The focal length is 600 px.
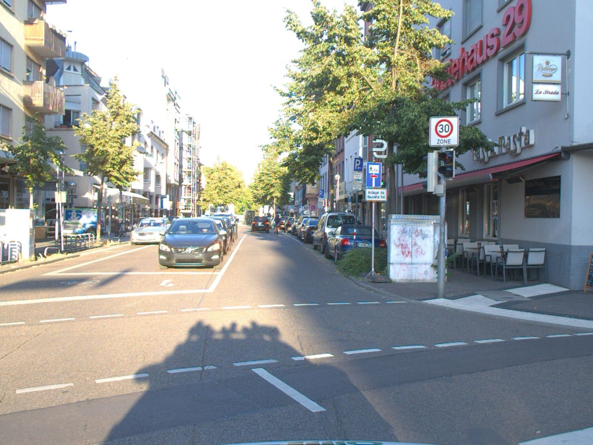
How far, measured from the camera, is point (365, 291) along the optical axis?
12804 millimetres

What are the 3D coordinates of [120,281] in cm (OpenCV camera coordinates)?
(-414, 131, 1414)

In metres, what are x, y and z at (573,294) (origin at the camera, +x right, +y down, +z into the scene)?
(5.71, 1.42, 12.28)

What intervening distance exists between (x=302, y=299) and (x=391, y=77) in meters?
8.78

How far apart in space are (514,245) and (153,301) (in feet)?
29.8

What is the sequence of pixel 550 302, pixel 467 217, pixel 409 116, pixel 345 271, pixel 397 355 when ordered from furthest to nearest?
1. pixel 467 217
2. pixel 345 271
3. pixel 409 116
4. pixel 550 302
5. pixel 397 355

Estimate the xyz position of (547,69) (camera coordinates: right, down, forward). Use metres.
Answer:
(5.98, -3.46, 14.14)

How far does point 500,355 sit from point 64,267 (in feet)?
48.3

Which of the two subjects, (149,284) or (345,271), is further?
(345,271)

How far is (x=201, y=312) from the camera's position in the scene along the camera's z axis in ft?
30.8

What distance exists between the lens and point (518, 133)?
1686 cm

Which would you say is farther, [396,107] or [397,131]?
[396,107]

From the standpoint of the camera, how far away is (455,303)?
11.5 m

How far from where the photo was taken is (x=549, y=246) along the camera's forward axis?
15.1m

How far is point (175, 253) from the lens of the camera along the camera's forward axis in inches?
668

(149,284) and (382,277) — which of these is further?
(382,277)

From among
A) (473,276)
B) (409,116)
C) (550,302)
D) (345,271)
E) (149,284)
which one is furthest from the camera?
(345,271)

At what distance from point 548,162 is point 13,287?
13181mm

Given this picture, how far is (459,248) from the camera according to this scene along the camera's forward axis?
18817mm

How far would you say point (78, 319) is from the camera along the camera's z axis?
8897 millimetres

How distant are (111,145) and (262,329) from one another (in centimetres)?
2619

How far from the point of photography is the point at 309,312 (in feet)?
32.1

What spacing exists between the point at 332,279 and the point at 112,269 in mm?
6668
